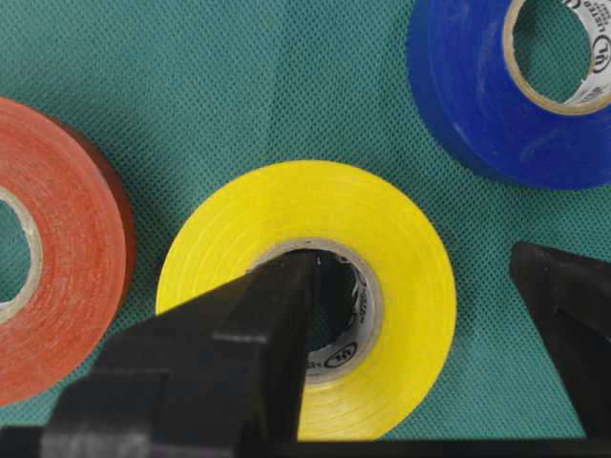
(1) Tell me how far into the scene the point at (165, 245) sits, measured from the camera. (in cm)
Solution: 16.5 centimeters
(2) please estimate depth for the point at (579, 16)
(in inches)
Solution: 6.7 inches
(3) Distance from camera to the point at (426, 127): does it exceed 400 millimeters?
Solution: No
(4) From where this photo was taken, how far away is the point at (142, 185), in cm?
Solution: 16.3 centimeters
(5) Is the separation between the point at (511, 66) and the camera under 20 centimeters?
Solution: Yes
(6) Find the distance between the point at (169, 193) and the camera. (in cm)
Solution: 16.4 centimeters
